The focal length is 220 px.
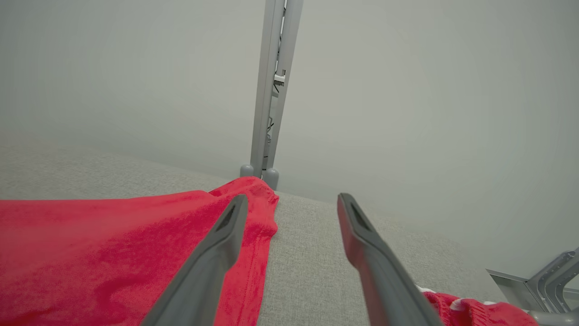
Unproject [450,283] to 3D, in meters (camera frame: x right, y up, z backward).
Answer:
(0.201, -0.129, -0.275)

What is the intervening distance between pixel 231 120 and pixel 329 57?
277mm

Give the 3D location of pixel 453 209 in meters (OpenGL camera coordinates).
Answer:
(0.468, -0.082, -0.633)

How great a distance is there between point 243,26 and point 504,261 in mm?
1028

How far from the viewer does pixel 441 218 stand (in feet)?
2.16

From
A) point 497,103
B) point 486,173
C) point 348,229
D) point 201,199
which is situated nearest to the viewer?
point 348,229

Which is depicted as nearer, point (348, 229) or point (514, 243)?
point (348, 229)

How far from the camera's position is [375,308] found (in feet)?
0.21

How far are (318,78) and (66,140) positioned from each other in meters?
0.78

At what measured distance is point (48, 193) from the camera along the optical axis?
0.25m

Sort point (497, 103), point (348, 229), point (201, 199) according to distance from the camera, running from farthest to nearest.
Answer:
point (497, 103) → point (201, 199) → point (348, 229)

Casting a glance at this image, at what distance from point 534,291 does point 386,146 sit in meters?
0.77

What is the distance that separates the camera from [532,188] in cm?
56.2

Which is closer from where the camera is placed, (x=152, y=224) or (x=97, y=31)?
(x=152, y=224)

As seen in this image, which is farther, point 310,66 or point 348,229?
point 310,66

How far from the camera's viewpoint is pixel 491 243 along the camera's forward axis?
2.226 feet

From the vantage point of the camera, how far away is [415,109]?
509mm

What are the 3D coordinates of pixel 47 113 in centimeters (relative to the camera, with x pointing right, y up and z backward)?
(-72.5, 19.9, -63.2)

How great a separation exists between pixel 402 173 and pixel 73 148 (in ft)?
2.31

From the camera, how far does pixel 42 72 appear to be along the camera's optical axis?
568 millimetres

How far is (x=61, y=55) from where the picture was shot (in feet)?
1.77

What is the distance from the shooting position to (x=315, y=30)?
18.05 inches

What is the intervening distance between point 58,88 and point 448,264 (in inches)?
38.58
